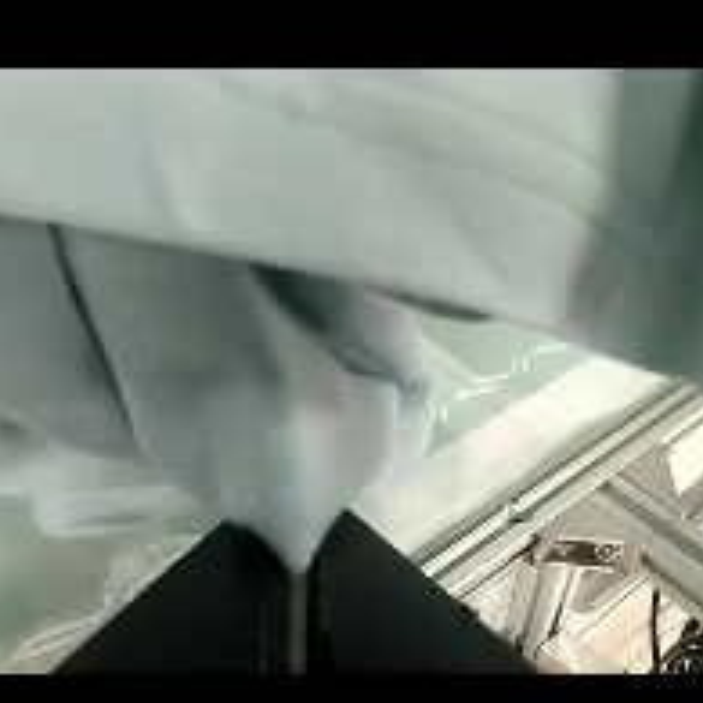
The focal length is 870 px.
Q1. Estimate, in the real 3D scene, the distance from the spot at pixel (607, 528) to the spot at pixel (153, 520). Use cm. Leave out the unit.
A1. 20.5

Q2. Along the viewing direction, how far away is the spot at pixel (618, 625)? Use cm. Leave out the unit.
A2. 50.4

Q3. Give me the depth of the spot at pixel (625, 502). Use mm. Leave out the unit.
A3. 347

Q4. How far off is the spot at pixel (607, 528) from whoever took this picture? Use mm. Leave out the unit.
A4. 338

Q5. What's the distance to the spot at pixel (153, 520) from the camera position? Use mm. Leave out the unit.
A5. 197

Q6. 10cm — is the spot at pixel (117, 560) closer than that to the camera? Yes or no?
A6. No

